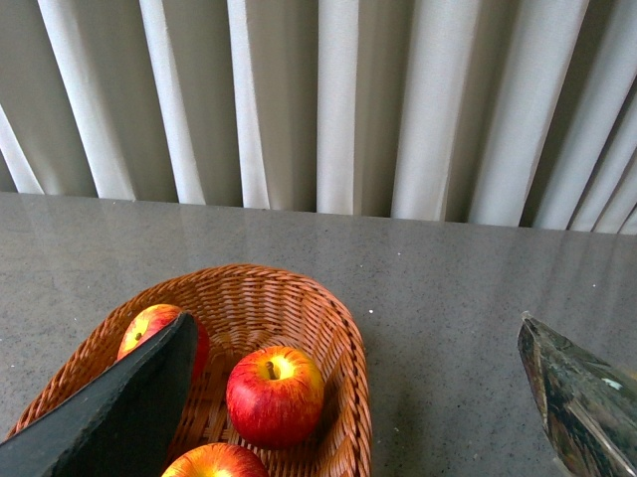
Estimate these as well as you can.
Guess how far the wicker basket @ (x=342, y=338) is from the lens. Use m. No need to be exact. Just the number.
0.34
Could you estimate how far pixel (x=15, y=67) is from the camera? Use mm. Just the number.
616
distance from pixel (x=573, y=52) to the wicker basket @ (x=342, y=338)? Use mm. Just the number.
517
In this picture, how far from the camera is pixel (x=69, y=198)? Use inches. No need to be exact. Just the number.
30
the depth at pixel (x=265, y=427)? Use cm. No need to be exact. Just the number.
27
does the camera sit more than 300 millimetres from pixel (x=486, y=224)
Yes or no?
yes
